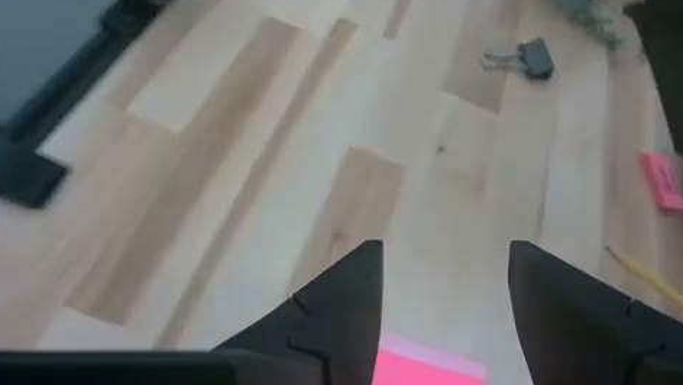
In image coordinates where y increases downward, which object has the smaller y value: the black clip seen at (520, 55) or the pink eraser seen at (663, 181)?
[A] the pink eraser
[B] the black clip
[B] the black clip
If you sort the black clip seen at (520, 55) and the pink eraser seen at (663, 181) by x ascending, which is at index 0, the black clip seen at (520, 55) or the pink eraser seen at (663, 181)?
[A] the pink eraser
[B] the black clip
[B] the black clip
Which half of the frame is the better place to drop a tool that must not touch the pink eraser seen at (663, 181), left or right?
[A] right
[B] left
[B] left
